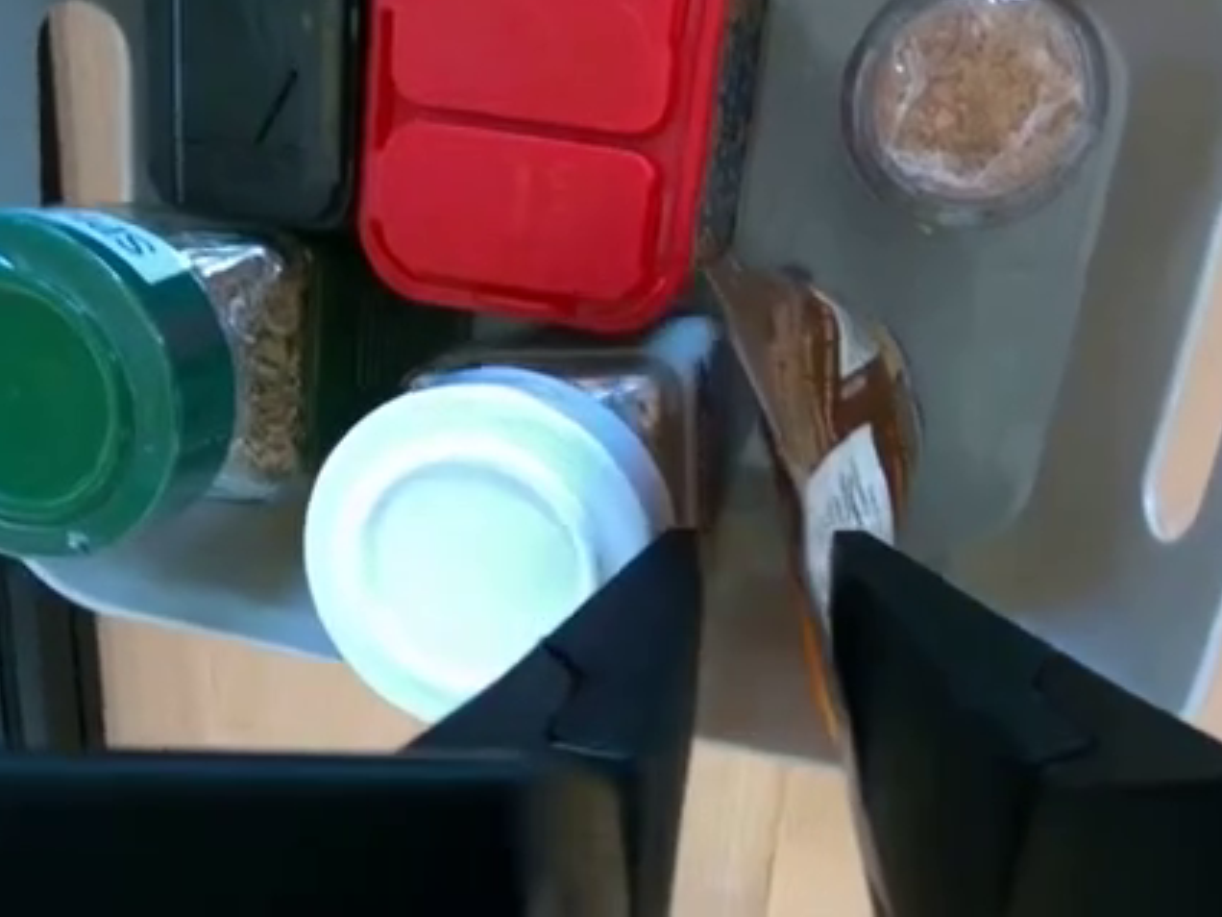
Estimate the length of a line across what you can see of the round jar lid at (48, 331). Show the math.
Actual size: about 4.4 cm
Edge pixels: (48, 211), (48, 555)
Size in the image = 555 - 211 = 344 px
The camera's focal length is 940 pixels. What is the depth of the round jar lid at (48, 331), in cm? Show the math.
Depth = focal length * actual size / size in the image = 940 * 4.4 / 344 = 12.0 cm
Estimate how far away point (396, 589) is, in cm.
10.9
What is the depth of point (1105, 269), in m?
0.195
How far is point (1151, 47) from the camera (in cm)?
18.4
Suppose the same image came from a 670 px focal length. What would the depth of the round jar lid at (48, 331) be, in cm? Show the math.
Depth = focal length * actual size / size in the image = 670 * 4.4 / 344 = 8.6 cm
